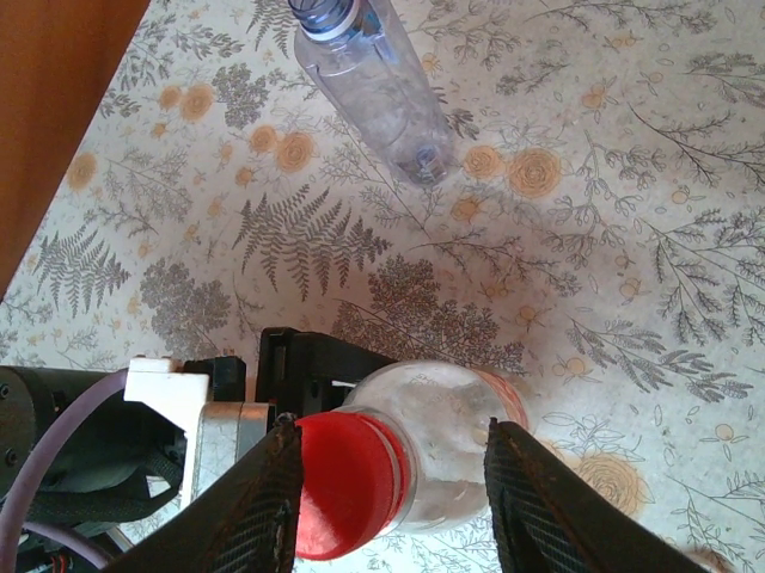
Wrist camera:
Estimate the vertical offset, in the tool frame, from the end-effector axis to the red cap at (x=347, y=484).
1.1 centimetres down
The red cap at (x=347, y=484) sideways from the fingers: how far?
1.0 centimetres left
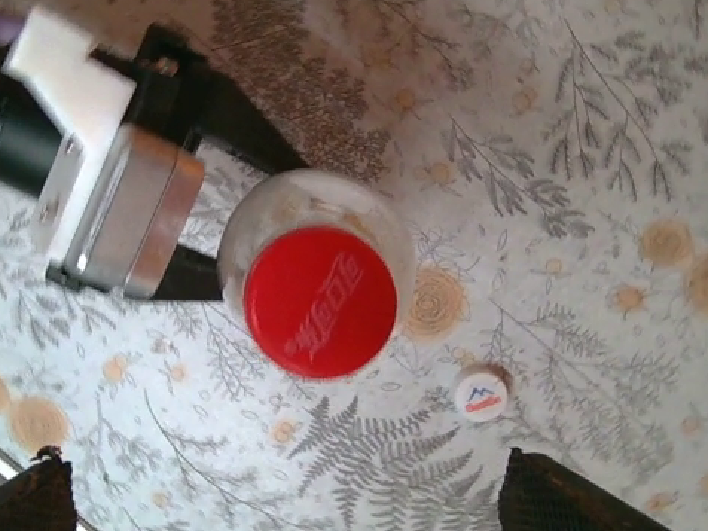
Estimate the vertical offset, in the tool frame, from the end-effector axis to the round plastic screw cap at (x=319, y=302).
1.7 centimetres up
The round plastic screw cap at (x=319, y=302) sideways from the fingers: how far?
0.6 centimetres right
